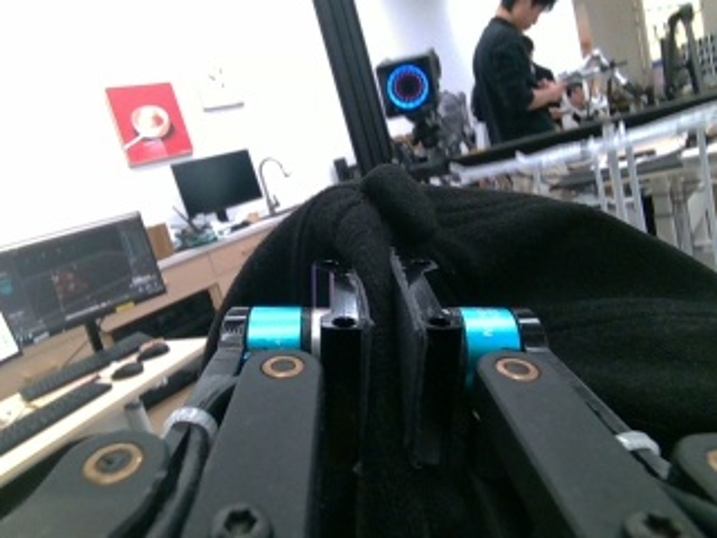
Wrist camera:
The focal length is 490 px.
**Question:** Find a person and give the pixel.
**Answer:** x=507, y=68

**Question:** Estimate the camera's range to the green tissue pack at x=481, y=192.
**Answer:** I'd need a view that shows the green tissue pack, and this one doesn't.

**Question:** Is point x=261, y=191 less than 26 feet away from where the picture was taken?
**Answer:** Yes.

